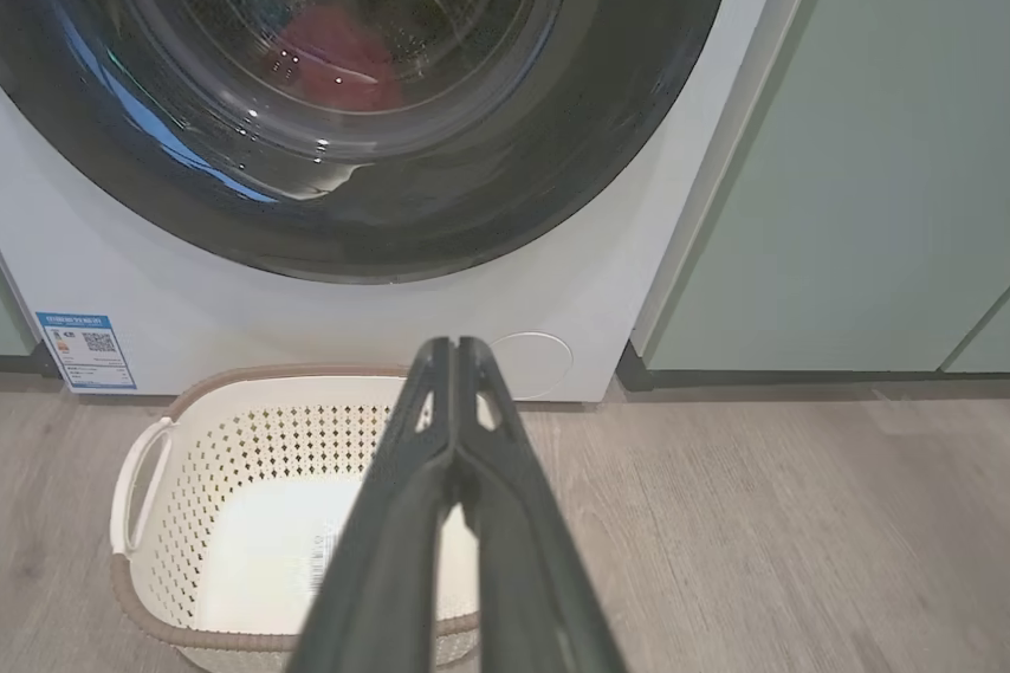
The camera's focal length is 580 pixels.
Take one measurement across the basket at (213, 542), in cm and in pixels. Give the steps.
Real size ≈ 23.2 cm
Endpoints: (171, 645), (286, 368)
Size in pixels = √((286 − 171)² + (645 − 368)²) = 300 px
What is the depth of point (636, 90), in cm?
40.8
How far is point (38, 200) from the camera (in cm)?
46.2
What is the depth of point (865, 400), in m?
0.805
